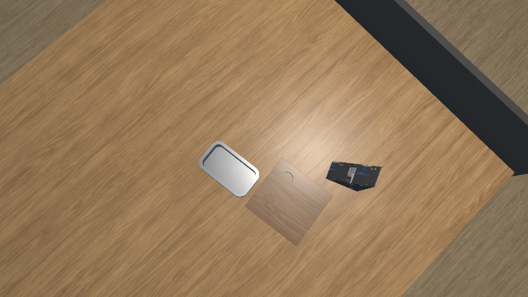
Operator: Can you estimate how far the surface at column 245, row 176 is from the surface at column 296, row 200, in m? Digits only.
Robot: 0.151
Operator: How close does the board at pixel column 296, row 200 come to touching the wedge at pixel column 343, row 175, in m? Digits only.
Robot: 0.030
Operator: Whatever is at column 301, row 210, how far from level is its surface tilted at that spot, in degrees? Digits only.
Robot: 0
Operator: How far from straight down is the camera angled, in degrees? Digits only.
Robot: 10
